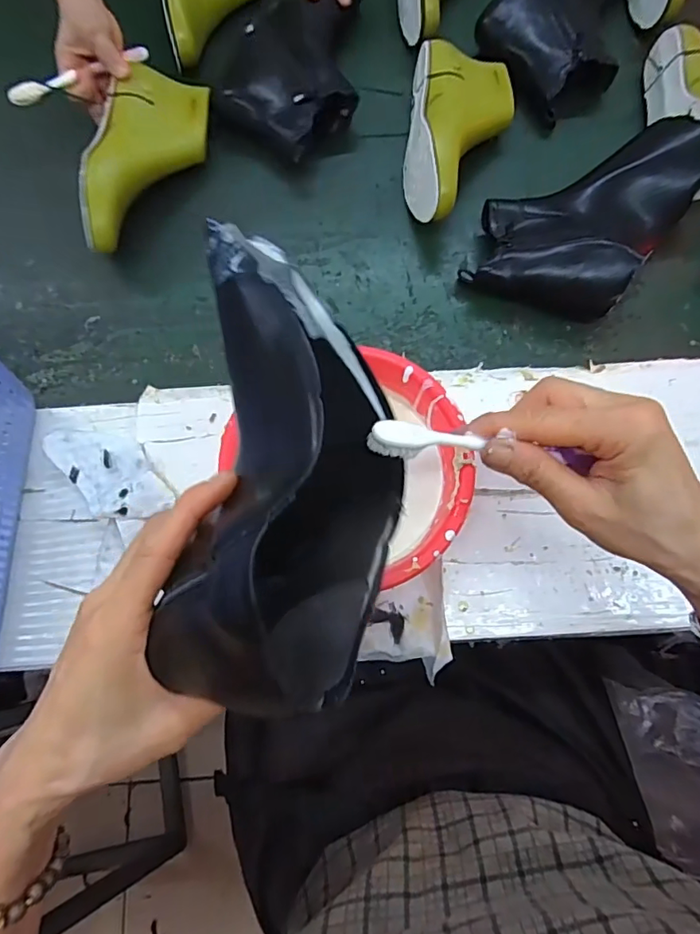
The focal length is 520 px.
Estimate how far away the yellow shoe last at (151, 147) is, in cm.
56.2
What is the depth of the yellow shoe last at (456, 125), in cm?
55.7
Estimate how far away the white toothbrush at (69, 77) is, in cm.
57.5
